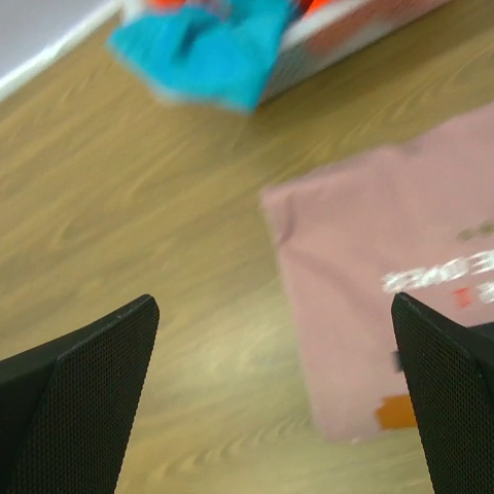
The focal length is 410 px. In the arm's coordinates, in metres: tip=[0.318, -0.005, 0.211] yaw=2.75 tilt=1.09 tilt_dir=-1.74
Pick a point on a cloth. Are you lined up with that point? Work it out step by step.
Cloth: pixel (196, 56)
Spot straight below the gripper: (372, 310)
Error right in the image ≈ -0.091 m
Error up in the image ≈ 0.174 m
Image right, in the arm's axes = (cos(yaw), sin(yaw)) = (cos(2.75), sin(2.75)) = (-0.924, 0.382)
Image up, in the arm's axes = (-sin(yaw), cos(yaw)) = (-0.382, -0.924)
Move = error right × image right + error up × image up = -0.091 × (-0.924, 0.382) + 0.174 × (-0.382, -0.924) = (0.018, -0.196) m
Target = tip + move = (0.318, -0.005) + (0.018, -0.196) = (0.336, -0.201) m
Distance to move = √(0.018² + (-0.196)²) = 0.197 m
Lined up (within 0.02 m)? 0.197 ≥ 0.02, so no
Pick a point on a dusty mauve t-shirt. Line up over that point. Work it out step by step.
Dusty mauve t-shirt: pixel (484, 216)
Spot straight below the gripper: (372, 310)
Error right in the image ≈ 0.085 m
Error up in the image ≈ 0.067 m
Image right, in the arm's axes = (cos(yaw), sin(yaw)) = (cos(2.75), sin(2.75)) = (-0.924, 0.382)
Image up, in the arm's axes = (-sin(yaw), cos(yaw)) = (-0.382, -0.924)
Move = error right × image right + error up × image up = 0.085 × (-0.924, 0.382) + 0.067 × (-0.382, -0.924) = (-0.104, -0.029) m
Target = tip + move = (0.318, -0.005) + (-0.104, -0.029) = (0.214, -0.034) m
Distance to move = √((-0.104)² + (-0.029)²) = 0.108 m
Lined up already (within 0.02 m)? 0.108 ≥ 0.02, so no
